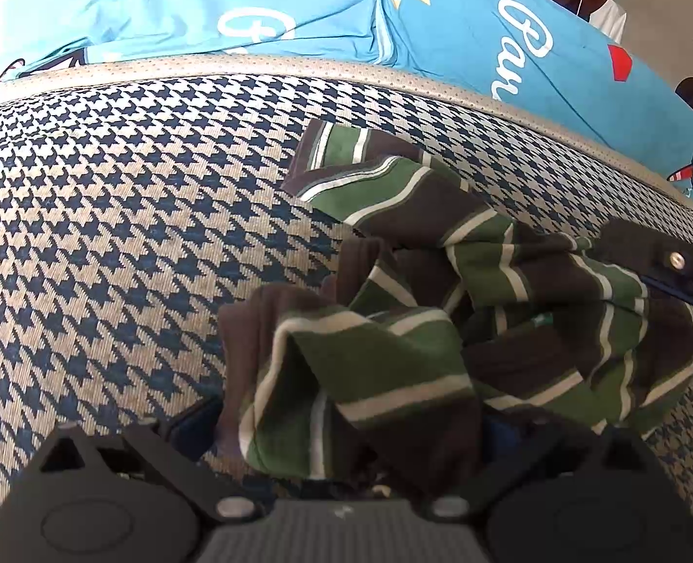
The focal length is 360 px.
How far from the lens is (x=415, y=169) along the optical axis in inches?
8.73

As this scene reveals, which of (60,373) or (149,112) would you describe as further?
(149,112)

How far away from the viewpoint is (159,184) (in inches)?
8.39

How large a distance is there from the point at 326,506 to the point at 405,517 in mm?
15

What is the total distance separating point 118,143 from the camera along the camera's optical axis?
22.6 centimetres

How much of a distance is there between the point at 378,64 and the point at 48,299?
36.0cm

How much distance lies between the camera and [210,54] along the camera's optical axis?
30.0 cm

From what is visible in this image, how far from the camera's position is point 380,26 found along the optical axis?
0.309 meters

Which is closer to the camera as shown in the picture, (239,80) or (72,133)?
(72,133)

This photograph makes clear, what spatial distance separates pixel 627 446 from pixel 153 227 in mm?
241

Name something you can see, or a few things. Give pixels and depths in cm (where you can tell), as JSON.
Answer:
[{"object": "mattress", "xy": [115, 232], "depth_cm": 18.9}, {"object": "striped shirt", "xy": [457, 319]}]

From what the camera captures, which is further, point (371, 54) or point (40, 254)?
point (371, 54)

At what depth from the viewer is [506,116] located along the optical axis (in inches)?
14.09

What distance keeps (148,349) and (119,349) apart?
16 millimetres

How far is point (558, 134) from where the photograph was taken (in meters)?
0.375

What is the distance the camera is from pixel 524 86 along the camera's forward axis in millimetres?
359

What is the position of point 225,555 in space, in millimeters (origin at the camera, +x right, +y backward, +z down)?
(-19, -42, 42)

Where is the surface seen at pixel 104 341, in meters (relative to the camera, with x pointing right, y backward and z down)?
(-0.123, -0.153, 0.028)
